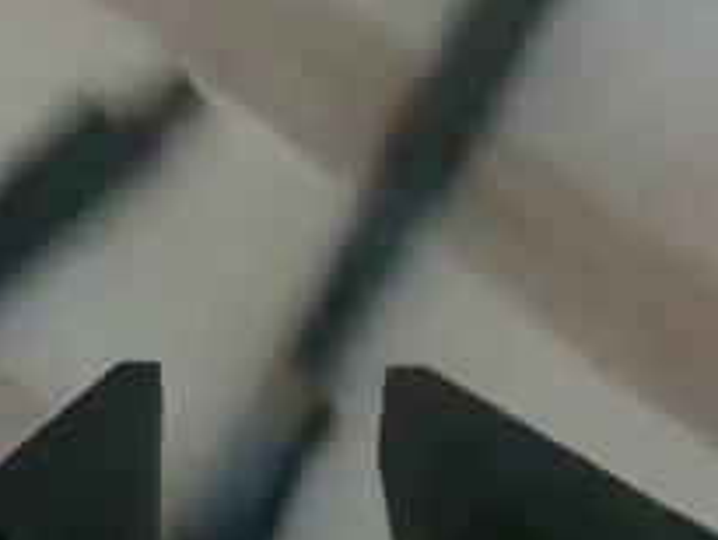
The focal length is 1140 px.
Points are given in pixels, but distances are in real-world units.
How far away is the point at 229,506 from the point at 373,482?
2.2 centimetres

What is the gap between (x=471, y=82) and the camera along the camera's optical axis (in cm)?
16.6

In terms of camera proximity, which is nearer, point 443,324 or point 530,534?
point 530,534

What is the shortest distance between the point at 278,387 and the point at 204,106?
43 mm

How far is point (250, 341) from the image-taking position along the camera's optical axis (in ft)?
0.562

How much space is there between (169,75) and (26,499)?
0.332ft

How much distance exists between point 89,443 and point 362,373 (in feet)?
0.297

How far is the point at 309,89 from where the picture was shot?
16.6 cm

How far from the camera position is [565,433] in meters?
0.175

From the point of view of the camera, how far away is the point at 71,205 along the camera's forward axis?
0.541 ft

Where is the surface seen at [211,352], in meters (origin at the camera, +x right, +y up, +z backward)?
(-0.023, -0.012, -0.171)

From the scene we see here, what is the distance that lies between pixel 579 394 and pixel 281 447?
0.145 feet

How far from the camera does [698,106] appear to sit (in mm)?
169

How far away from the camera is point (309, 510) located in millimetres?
175

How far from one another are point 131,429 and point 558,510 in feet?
0.105

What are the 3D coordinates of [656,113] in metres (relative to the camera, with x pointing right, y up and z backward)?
(0.041, 0.022, -0.169)

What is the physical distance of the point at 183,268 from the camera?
0.169 metres

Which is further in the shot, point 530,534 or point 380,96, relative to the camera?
point 380,96

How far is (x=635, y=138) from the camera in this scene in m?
0.169

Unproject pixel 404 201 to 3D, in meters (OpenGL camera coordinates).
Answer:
(0.006, 0.010, -0.169)
